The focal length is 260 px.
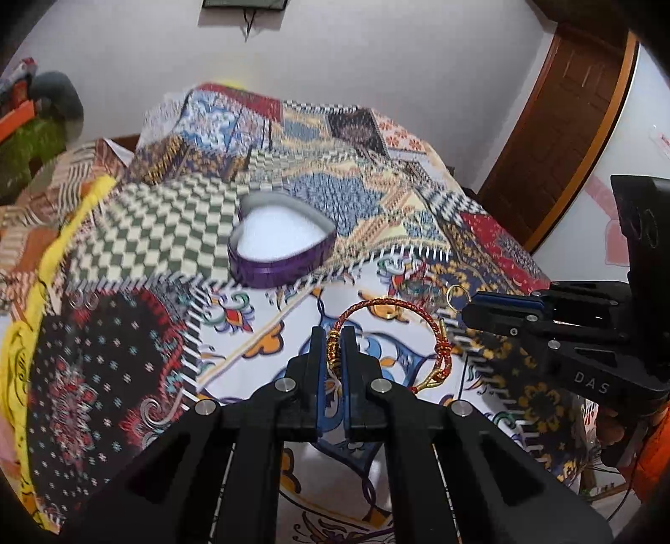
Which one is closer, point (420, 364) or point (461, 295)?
point (420, 364)

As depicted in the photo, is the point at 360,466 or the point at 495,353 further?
the point at 495,353

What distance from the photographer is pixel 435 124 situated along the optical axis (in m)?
1.48

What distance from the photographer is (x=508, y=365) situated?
149mm

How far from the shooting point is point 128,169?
0.34m

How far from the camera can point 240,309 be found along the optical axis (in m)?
0.19

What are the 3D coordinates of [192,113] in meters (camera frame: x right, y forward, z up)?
(-0.275, 0.377, 0.305)

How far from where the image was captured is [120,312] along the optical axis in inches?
6.33

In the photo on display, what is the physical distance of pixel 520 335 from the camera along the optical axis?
112 mm

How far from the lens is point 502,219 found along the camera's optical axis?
1.72 meters

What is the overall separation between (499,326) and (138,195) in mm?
369

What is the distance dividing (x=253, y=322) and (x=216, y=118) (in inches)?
17.86

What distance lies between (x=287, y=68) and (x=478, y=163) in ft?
5.56

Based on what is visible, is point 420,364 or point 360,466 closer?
point 360,466

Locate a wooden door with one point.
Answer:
[566,124]

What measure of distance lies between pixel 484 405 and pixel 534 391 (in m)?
0.05

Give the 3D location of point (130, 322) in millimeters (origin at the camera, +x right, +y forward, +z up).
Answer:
(-162, 155, -41)

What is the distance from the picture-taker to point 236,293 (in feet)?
0.68
